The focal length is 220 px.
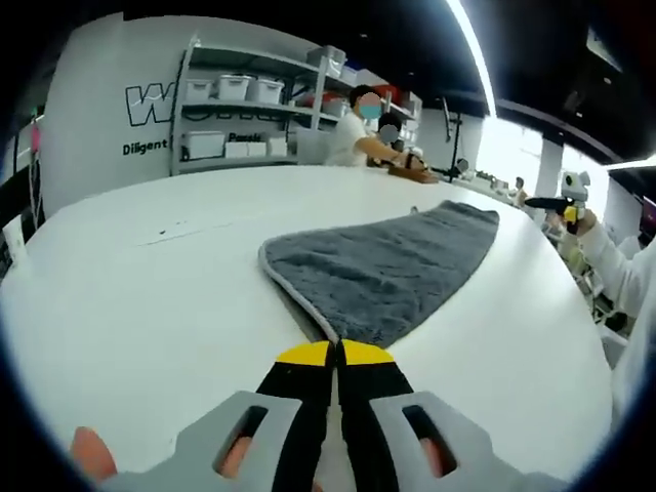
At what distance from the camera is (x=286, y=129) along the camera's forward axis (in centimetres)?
262.0

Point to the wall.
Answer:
[103,123]

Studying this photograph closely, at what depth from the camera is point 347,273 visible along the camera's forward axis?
192mm

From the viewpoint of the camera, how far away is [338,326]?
13.6 cm

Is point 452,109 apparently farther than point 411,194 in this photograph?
Yes

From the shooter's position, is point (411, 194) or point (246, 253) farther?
point (411, 194)

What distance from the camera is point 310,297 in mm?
161

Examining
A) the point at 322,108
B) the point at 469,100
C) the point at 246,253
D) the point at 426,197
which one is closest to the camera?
the point at 246,253

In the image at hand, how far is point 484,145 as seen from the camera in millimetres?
4447

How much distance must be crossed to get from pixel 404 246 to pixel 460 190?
53.81 inches

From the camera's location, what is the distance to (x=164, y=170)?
1.71m

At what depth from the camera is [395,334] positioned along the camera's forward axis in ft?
0.45

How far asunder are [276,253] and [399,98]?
17.824 ft

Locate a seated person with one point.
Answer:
(354, 138)

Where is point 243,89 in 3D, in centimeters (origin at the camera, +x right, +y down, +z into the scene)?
(-80.1, -140.7, 146.7)

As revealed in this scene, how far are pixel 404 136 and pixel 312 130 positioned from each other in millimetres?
3048

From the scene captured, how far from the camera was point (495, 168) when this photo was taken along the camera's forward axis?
438.4cm

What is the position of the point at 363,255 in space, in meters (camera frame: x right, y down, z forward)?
(0.033, 0.011, 0.232)

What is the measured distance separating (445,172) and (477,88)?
11.496 feet
